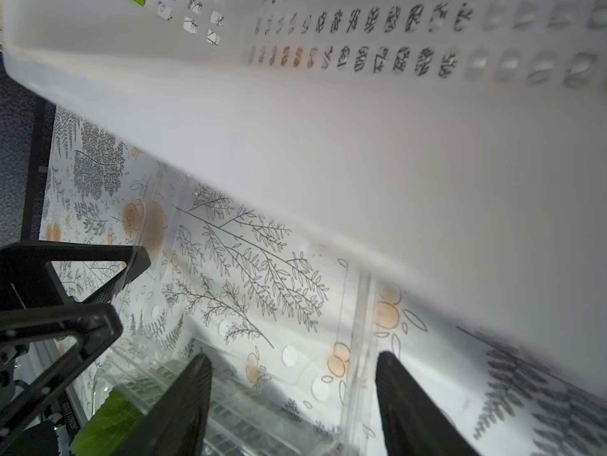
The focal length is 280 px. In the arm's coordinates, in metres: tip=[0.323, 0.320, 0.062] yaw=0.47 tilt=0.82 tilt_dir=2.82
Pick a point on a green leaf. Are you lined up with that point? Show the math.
Green leaf: at (117, 417)
Going straight down, the gripper lands at: (351, 331)
Gap right in the image ≈ -0.103 m
Gap up in the image ≈ -0.046 m
Image right, in the arm's axes = (cos(yaw), sin(yaw)) = (cos(0.47), sin(0.47)) = (0.892, 0.453)
Image up, in the arm's axes = (-sin(yaw), cos(yaw)) = (-0.453, 0.892)
Move = gap right * image right + gap up * image up = -0.103 * (0.892, 0.453) + (-0.046) * (-0.453, 0.892) = (-0.071, -0.088) m
Goal = tip + move = (0.323, 0.320) + (-0.071, -0.088) = (0.252, 0.232) m
Length of the move = sqrt((-0.071)^2 + (-0.088)^2) = 0.113 m
Lined up (within 0.02 m)? 0.113 >= 0.02, so no
